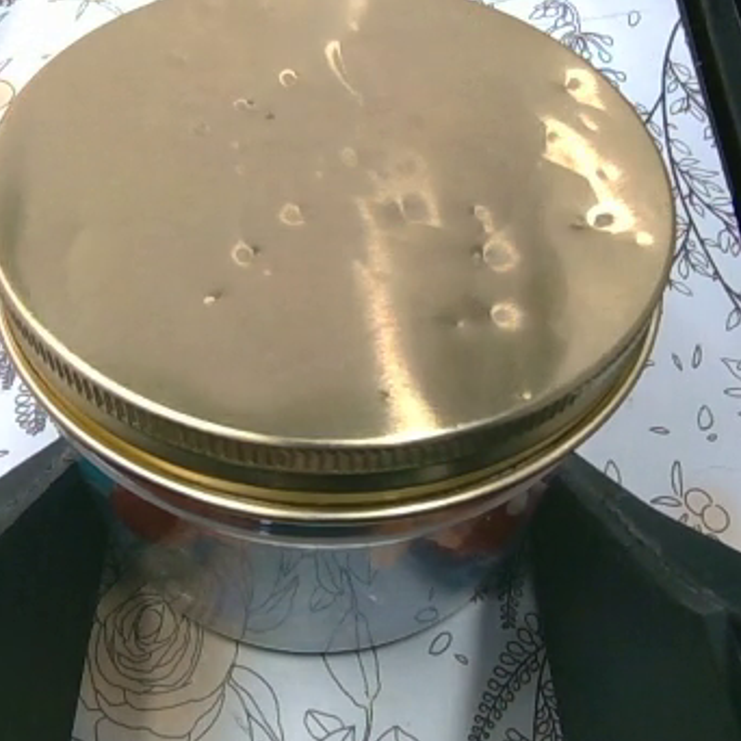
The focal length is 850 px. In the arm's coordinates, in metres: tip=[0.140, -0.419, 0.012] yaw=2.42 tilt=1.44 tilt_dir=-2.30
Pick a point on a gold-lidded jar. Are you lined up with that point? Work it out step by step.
Gold-lidded jar: at (330, 237)
Spot straight below the gripper: (317, 455)
Gap right in the picture ~ 0.000 m
Gap up in the picture ~ -0.004 m
Picture right, in the arm's axes = (cos(yaw), sin(yaw)) = (cos(2.42), sin(2.42)) = (-0.751, 0.661)
Picture up, in the arm's axes = (-sin(yaw), cos(yaw)) = (-0.661, -0.751)
Move = gap right * picture right + gap up * picture up = 0.000 * (-0.751, 0.661) + (-0.004) * (-0.661, -0.751) = (0.003, 0.003) m
New position = tip + move = (0.140, -0.419) + (0.003, 0.003) = (0.143, -0.416) m
Distance to move = sqrt(0.003**2 + 0.003**2) = 0.004 m
Lined up (within 0.02 m)? 0.004 < 0.02, so yes
